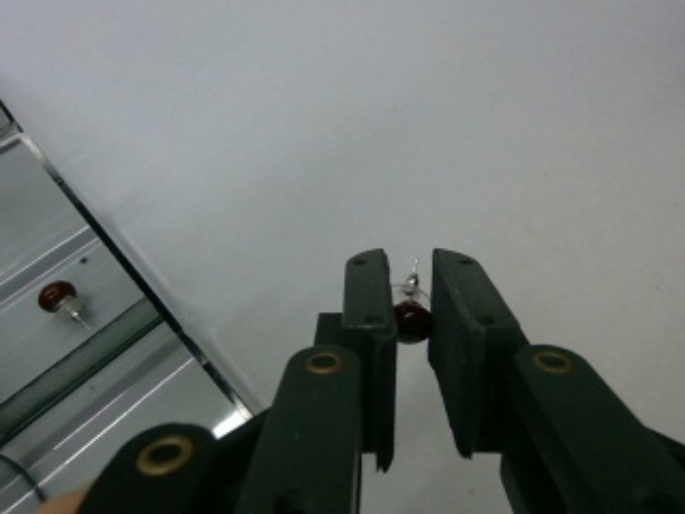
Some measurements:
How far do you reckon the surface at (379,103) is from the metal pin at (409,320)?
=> 5.5 inches
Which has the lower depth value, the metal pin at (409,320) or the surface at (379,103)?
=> The metal pin at (409,320)
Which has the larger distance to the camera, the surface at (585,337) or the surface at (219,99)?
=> The surface at (219,99)
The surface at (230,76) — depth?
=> 8.6 inches
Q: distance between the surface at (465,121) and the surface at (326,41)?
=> 3.2 inches
